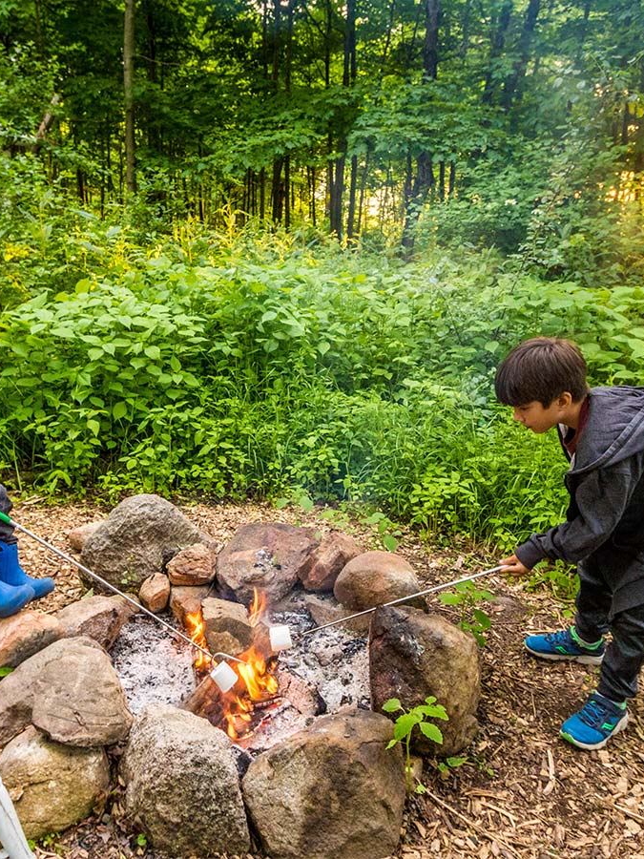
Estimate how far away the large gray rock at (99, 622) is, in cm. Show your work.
Endpoints: (56, 613), (134, 613)
Actual size ≈ 31.6 cm
Apparent size = 134 − 56 = 78 px
Focal length ≈ 550 px
Distance = focal length × actual size / apparent size = 550 × 31.6 / 78 = 222.8 cm
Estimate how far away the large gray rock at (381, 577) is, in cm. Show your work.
Endpoints: (333, 594), (412, 567)
Actual size ≈ 36.2 cm
Apparent size = √((412 − 333)² + (594 − 567)²) = 83 px
Distance = focal length × actual size / apparent size = 550 × 36.2 / 83 = 239.9 cm
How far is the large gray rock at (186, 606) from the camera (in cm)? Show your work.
Endpoints: (184, 585), (184, 626)
Actual size ≈ 18.2 cm
Apparent size = 626 − 585 = 41 px
Distance = focal length × actual size / apparent size = 550 × 18.2 / 41 = 244.1 cm
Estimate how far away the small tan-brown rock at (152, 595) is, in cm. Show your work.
Endpoints: (155, 572), (155, 614)
Actual size ≈ 18.6 cm
Apparent size = 614 − 572 = 42 px
Distance = focal length × actual size / apparent size = 550 × 18.6 / 42 = 243.6 cm
